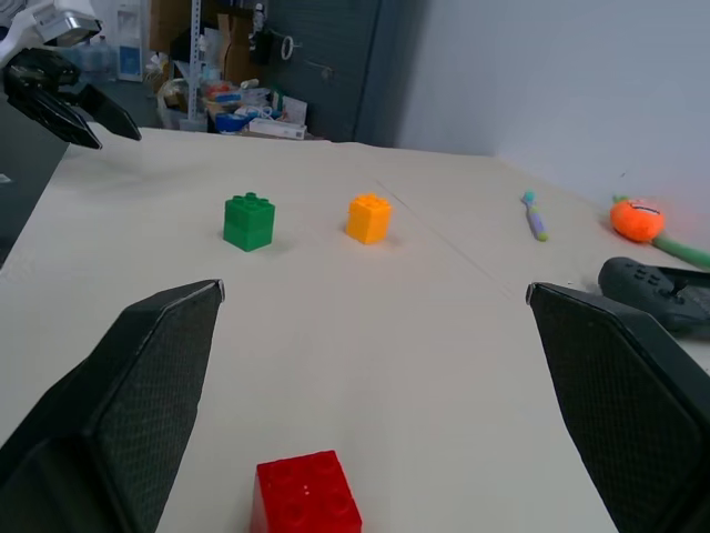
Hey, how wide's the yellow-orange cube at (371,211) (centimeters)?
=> Approximately 4.0 cm.
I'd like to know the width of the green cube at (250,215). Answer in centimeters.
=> Somewhere near 4.0 cm.
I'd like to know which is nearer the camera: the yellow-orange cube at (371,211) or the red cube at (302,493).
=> The red cube, I think.
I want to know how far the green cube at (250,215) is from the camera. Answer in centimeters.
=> Depth: 36.4 cm.
